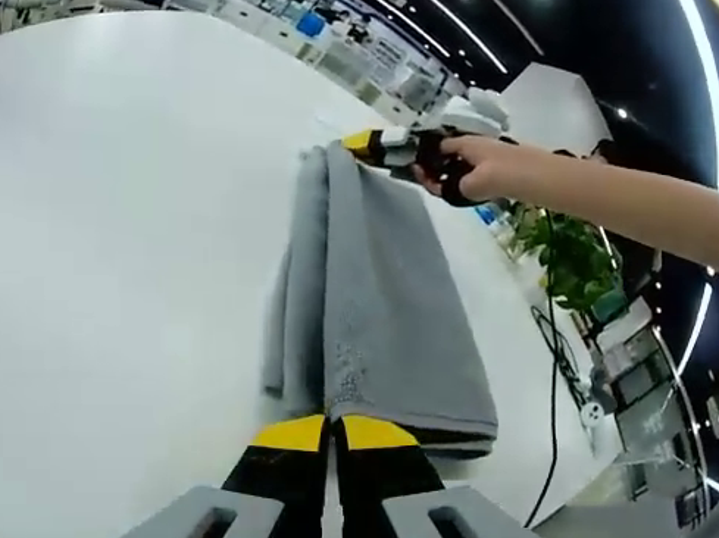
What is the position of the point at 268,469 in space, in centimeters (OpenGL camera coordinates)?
(-2.4, -5.4, -6.8)

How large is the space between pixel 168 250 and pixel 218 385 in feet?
0.260

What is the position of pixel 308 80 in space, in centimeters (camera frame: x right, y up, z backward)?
(-12.8, 49.1, -69.7)

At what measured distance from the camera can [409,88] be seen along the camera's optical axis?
3140 mm

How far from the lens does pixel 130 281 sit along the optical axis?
121 mm

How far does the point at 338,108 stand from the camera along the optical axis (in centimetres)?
67.0

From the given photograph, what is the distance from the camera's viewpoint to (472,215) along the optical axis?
2.963 feet

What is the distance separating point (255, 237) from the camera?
20.3 centimetres

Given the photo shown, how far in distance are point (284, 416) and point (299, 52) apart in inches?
110.49

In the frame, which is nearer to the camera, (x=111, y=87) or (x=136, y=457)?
(x=136, y=457)

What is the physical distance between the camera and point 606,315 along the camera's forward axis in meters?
1.485

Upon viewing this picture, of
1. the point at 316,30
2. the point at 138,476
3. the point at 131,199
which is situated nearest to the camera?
the point at 138,476

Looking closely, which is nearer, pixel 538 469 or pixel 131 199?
pixel 131 199

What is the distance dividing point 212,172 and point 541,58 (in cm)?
476.0

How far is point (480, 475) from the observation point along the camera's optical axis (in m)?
0.196

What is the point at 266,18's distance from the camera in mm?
1898

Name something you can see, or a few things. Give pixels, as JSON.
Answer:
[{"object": "grey terrycloth towel", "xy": [378, 306]}]

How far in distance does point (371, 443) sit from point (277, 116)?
16.14 inches
